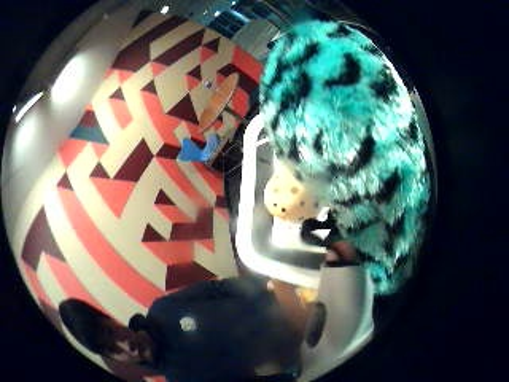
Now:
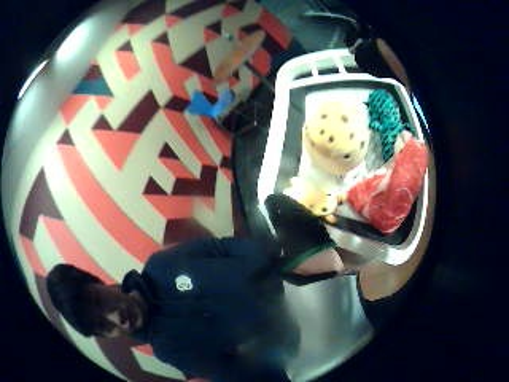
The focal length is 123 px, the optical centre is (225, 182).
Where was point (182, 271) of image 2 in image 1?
[185, 314]
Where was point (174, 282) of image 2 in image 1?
[179, 324]
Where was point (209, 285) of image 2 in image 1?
[210, 326]
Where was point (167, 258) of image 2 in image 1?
[170, 303]
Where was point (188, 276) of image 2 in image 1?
[191, 318]
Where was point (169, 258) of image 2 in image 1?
[172, 303]
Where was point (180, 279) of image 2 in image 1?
[184, 321]
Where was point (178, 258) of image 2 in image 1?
[180, 303]
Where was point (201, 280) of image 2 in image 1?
[203, 322]
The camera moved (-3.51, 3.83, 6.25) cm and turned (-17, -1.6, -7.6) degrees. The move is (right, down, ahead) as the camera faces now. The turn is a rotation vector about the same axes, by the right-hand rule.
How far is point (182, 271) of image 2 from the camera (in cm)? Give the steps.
Same point in image 1: (185, 314)
Lens distortion: too large to triangulate
Depth by eye ≈ 31.9 cm
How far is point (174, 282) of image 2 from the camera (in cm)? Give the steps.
Same point in image 1: (179, 324)
Lens distortion: too large to triangulate
Depth by eye ≈ 28.3 cm
